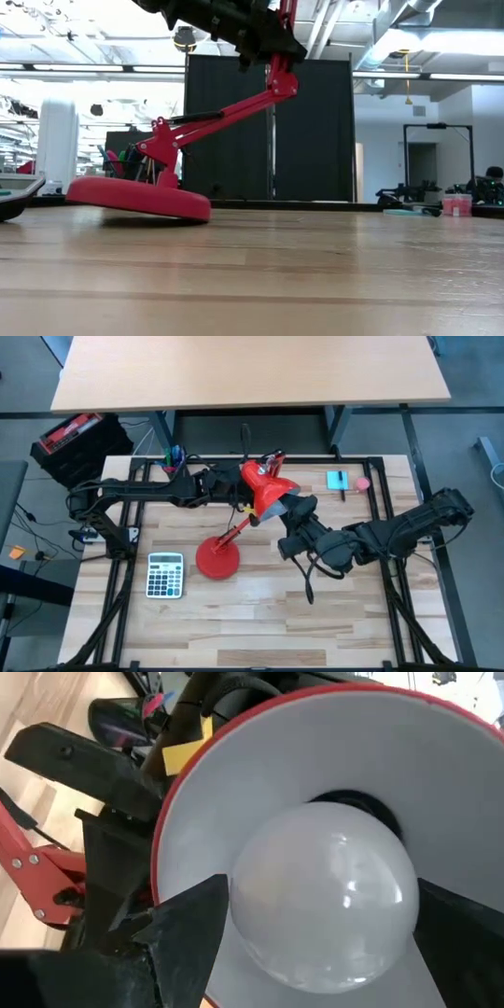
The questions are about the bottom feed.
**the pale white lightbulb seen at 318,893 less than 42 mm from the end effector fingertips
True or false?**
True.

